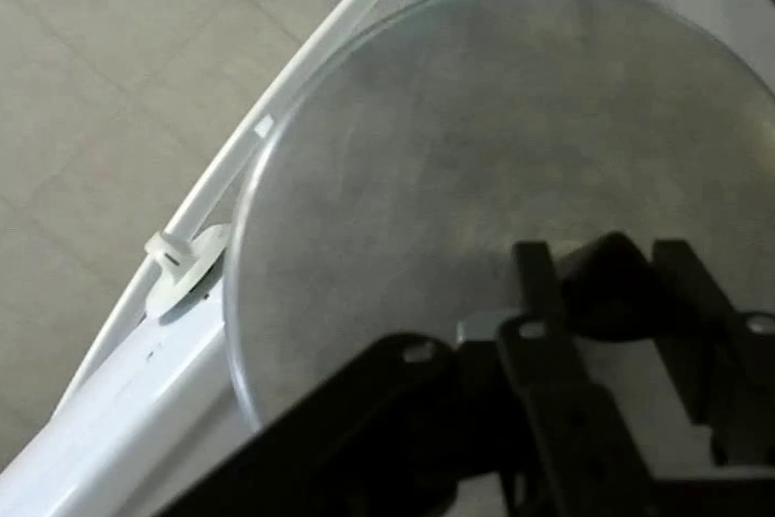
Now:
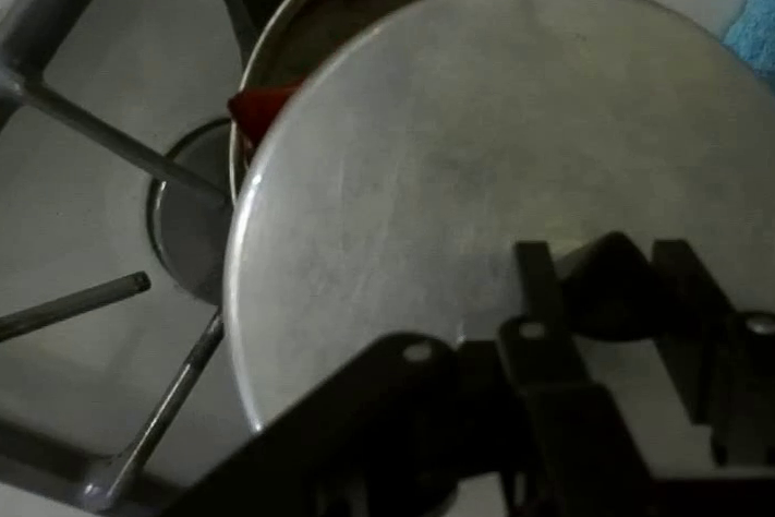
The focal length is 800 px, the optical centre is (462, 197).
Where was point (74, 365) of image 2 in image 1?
out of view
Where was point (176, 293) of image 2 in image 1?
out of view
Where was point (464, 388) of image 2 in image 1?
on the gripper
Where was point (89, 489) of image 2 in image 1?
out of view
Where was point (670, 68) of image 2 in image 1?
moved
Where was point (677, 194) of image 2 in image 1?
moved
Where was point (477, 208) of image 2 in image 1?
moved
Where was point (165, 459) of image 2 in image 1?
out of view
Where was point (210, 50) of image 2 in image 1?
hidden
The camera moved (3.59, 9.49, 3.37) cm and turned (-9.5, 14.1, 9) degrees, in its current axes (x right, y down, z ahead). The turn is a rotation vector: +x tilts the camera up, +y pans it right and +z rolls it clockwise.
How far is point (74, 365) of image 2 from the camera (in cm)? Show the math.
In image 1: out of view, so can't triangulate
Depth by eye: about 32.7 cm
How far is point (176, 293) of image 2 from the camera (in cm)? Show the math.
In image 1: out of view, so can't triangulate
Depth by eye: about 34.0 cm
